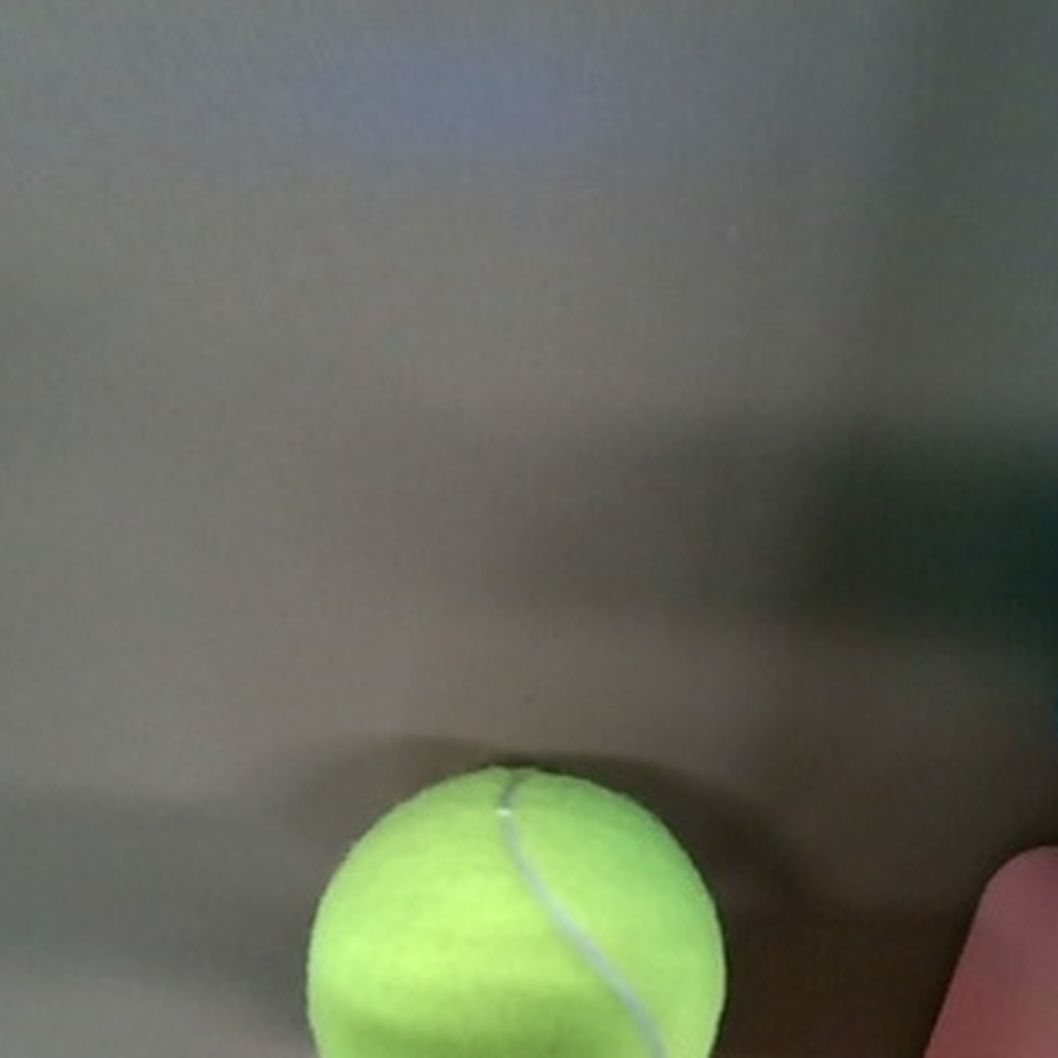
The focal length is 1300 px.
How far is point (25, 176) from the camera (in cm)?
18.3
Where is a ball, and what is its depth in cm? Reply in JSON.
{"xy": [518, 942], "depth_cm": 18.6}
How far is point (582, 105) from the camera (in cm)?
18.3
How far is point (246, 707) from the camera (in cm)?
21.9
